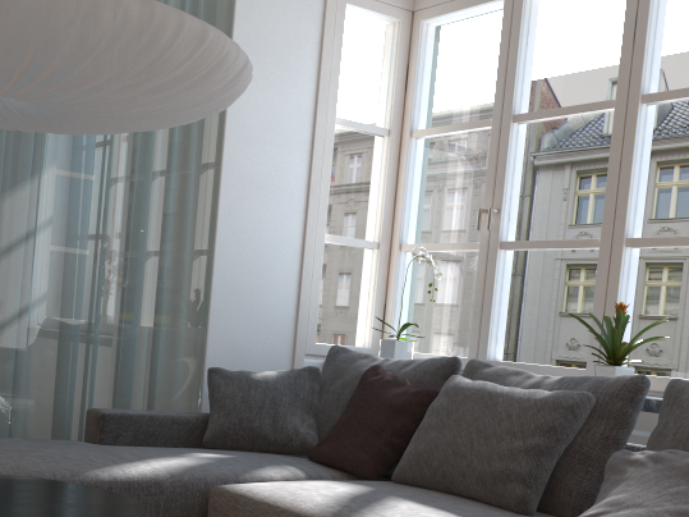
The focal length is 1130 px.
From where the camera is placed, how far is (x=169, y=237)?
481 cm

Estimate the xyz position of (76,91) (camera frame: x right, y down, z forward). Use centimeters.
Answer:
(-67, -41, 292)

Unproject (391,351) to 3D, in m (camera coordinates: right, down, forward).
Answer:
(0.21, 0.41, 4.97)

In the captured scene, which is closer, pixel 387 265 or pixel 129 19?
pixel 129 19

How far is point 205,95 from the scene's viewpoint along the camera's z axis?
3.14 m

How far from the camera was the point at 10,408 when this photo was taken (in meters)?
4.40

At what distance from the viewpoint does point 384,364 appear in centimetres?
445

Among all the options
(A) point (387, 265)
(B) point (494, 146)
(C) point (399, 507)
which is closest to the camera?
(C) point (399, 507)

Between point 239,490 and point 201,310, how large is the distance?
1522 mm

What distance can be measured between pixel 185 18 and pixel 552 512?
178cm

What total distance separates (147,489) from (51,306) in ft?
4.16

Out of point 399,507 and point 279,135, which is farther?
point 279,135

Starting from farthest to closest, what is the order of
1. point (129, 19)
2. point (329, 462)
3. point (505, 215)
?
point (505, 215), point (329, 462), point (129, 19)

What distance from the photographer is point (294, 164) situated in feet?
17.0

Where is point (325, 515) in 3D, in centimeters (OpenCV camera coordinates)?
(-5, 72, 311)

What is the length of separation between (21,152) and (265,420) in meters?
1.39

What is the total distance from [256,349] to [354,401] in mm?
954

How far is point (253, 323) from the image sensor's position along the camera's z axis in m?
5.03

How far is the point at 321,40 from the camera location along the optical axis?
5.26 m

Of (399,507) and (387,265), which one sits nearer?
(399,507)

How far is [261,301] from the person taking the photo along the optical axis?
5.06 m

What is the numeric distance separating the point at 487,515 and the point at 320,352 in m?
2.10

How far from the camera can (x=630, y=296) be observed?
37.4m
